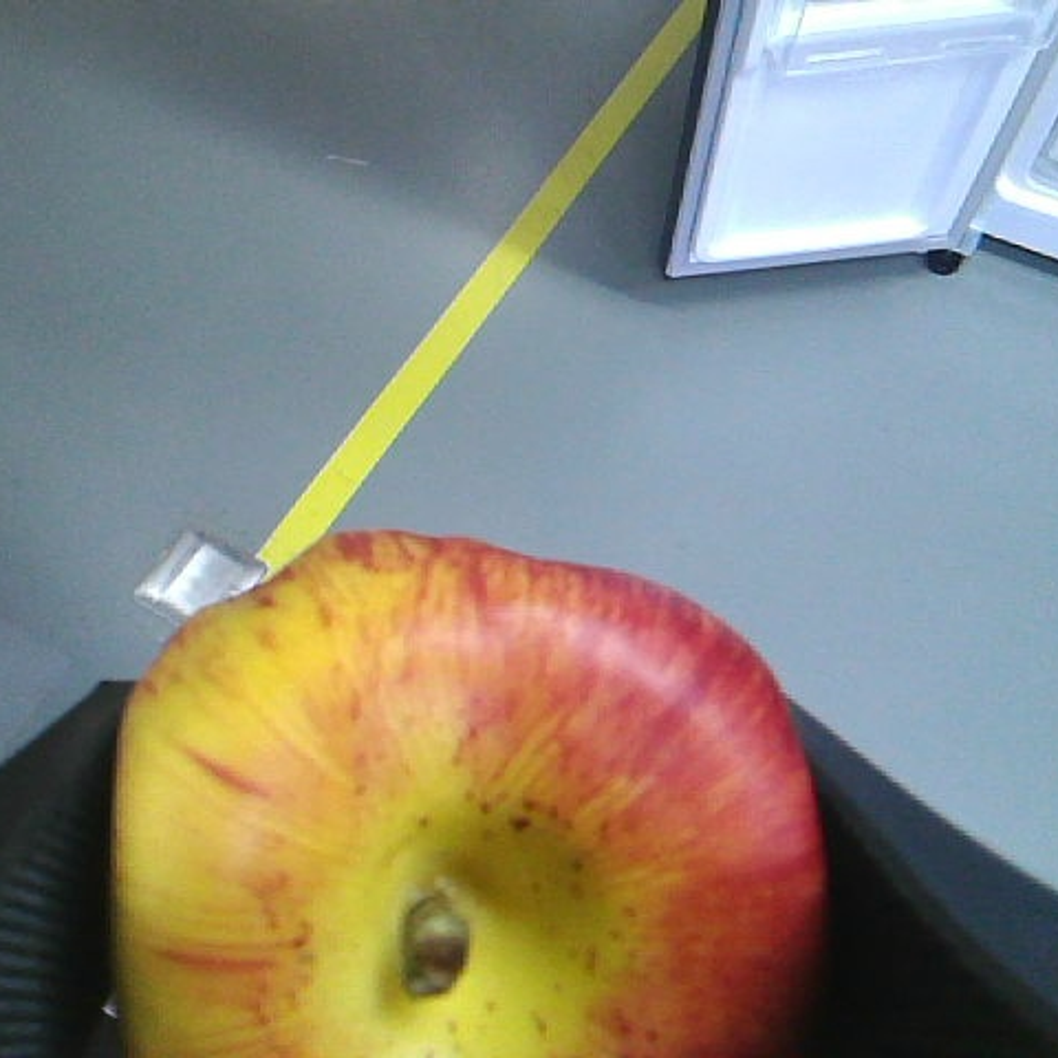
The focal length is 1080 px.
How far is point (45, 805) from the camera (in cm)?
9.0
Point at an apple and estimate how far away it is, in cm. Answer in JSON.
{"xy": [468, 799], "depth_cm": 9.9}
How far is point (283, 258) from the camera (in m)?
1.540
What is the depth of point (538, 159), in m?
1.626
